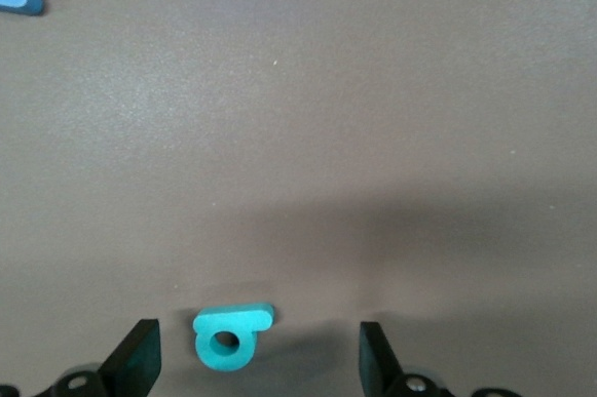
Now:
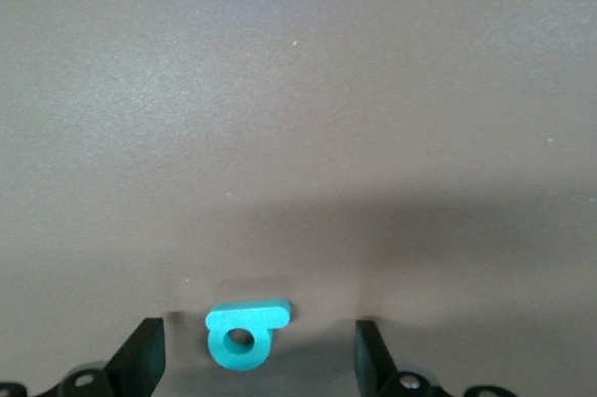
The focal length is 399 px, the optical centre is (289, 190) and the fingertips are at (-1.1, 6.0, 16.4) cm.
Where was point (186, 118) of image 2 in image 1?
[173, 133]
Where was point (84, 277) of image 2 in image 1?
[77, 284]
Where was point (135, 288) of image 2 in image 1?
[126, 294]
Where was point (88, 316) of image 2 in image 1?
[82, 321]
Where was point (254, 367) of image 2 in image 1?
[239, 368]
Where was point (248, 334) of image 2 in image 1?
[233, 337]
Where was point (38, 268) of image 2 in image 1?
[32, 276]
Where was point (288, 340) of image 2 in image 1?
[271, 341]
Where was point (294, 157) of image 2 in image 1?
[276, 169]
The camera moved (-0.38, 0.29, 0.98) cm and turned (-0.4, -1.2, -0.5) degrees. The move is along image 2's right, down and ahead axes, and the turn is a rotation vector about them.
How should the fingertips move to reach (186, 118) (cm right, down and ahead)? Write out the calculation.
Same point in image 1: (173, 133)
Lens distortion: small
With the camera's turn undone = (173, 133) rotated by (0.4, 1.2, 0.5) degrees = (182, 130)
Disparity in y = 130 - 118 = 12 px
Pixels from centre = 130 - 190 = -60 px
Depth = (focal length × move down - pixels from centre × move ahead) / disparity = (399 × 0.29 - (-60) × 0.98) / 12 = (115.71 - (-58.8)) / 12 = 174.51 / 12 = 14.5 cm
Right of the camera = (x - centre x) × depth / focal length = (186 - 289) × 14.5 / 399 = -3.7 cm
Down from the camera = (y - centre y) × depth / focal length = (118 - 190) × 14.5 / 399 = -2.6 cm
From the fingertips = (right, down, depth) - fingertips = (-3.7, -2.6, 14.5) - (-1.1, 6.0, 16.4) = (-2.6, -8.6, -1.9) cm
Between the fingers? no
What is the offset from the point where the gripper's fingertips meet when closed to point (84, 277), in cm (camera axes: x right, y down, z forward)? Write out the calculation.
Same point in image 1: (77, 284)
Lens distortion: small
With the camera's turn undone = (77, 284) rotated by (0.4, 1.2, 0.5) degrees = (87, 278)
Disparity in x = 87 - 84 = 3 px, too small to triangulate
Depth ≈ 16.0 cm
Right of the camera = (x - centre x) × depth / focal length = (84 - 289) × 16.0 / 399 = -8.2 cm
Down from the camera = (y - centre y) × depth / focal length = (277 - 190) × 16.0 / 399 = 3.5 cm
From the fingertips = (right, down, depth) - fingertips = (-8.2, 3.5, 16.0) - (-1.1, 6.0, 16.4) = (-7.1, -2.5, -0.4) cm
Between the fingers? no
